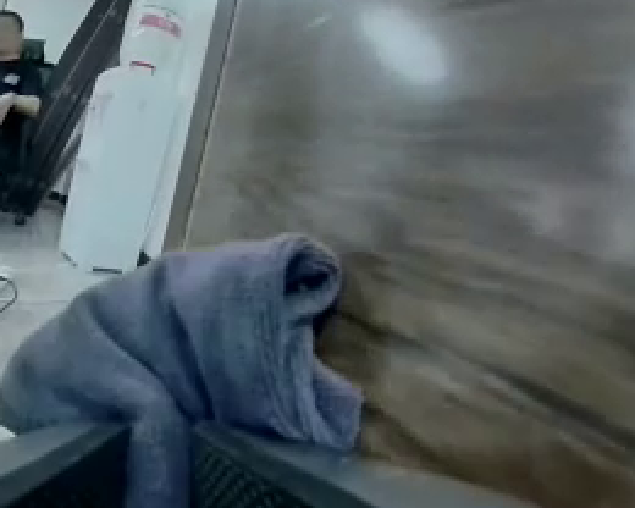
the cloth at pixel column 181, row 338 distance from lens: 101 millimeters
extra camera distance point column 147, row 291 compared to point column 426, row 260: 27 millimeters
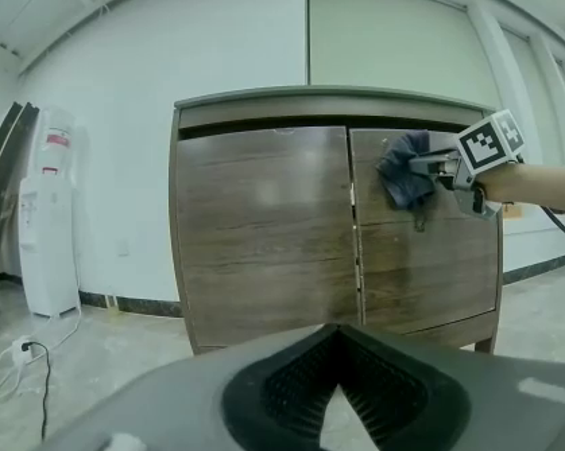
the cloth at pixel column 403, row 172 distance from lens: 331 millimeters
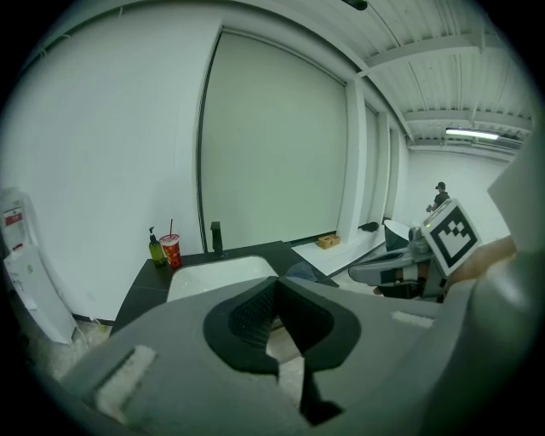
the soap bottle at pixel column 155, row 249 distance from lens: 436 millimeters
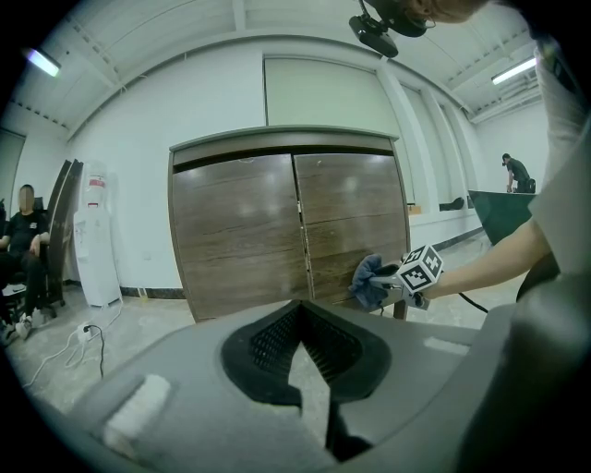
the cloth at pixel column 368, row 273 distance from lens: 370 millimeters
